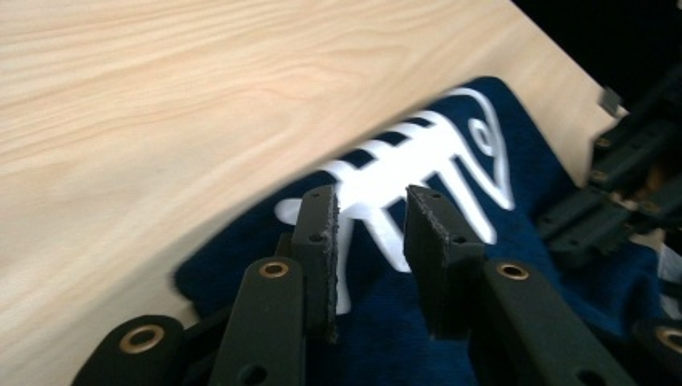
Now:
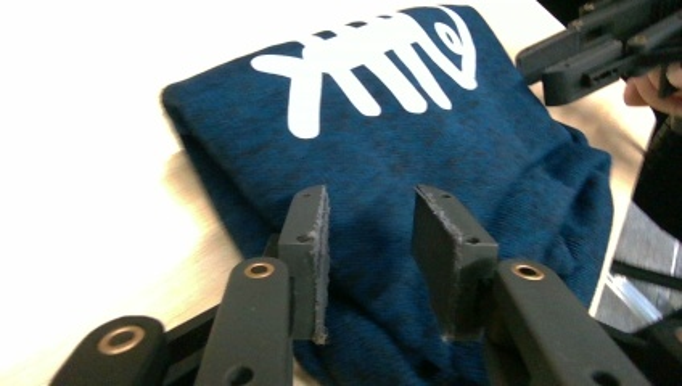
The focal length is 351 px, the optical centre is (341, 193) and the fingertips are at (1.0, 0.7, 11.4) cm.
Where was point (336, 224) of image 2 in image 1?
out of view
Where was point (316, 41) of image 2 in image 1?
[347, 170]
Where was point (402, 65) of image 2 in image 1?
[446, 190]
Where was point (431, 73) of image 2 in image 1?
[474, 194]
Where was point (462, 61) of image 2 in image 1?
[494, 167]
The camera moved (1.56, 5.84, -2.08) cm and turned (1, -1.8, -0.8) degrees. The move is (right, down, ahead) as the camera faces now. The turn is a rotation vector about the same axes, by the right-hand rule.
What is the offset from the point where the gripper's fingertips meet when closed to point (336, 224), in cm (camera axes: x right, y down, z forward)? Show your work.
Same point in image 1: out of view, so can't triangulate
Estimated depth ≈ 10.2 cm
Right of the camera = (x - centre x) · depth / focal length = (336 - 341) · 10.2 / 351 = -0.1 cm
Down from the camera = (y - centre y) · depth / focal length = (224 - 193) · 10.2 / 351 = 0.9 cm
Offset = (right, down, depth) - fingertips = (-0.1, 0.9, 10.2) - (1.0, 0.7, 11.4) = (-1.1, 0.2, -1.2) cm
Between the fingers? yes
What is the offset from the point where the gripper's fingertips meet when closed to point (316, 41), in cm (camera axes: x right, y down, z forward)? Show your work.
Same point in image 1: (347, 170)
Lens distortion: small
Without the rotation = (347, 170) rotated by (-1, 1.8, 0.8) degrees = (358, 176)
Shift in y = 176 - 41 = 135 px
Pixels from centre = 176 - 193 = -17 px
Depth = (focal length · move down - pixels from centre · move ahead) / shift = (351 · 5.84 - (-17) · (-2.08)) / 135 = (2049.84 - 35.36) / 135 = 2014.48 / 135 = 14.9 cm
Right of the camera = (x - centre x) · depth / focal length = (316 - 341) · 14.9 / 351 = -1.1 cm
Down from the camera = (y - centre y) · depth / focal length = (41 - 193) · 14.9 / 351 = -6.5 cm
Offset = (right, down, depth) - fingertips = (-1.1, -6.5, 14.9) - (1.0, 0.7, 11.4) = (-2.1, -7.2, 3.5) cm
Between the fingers? no
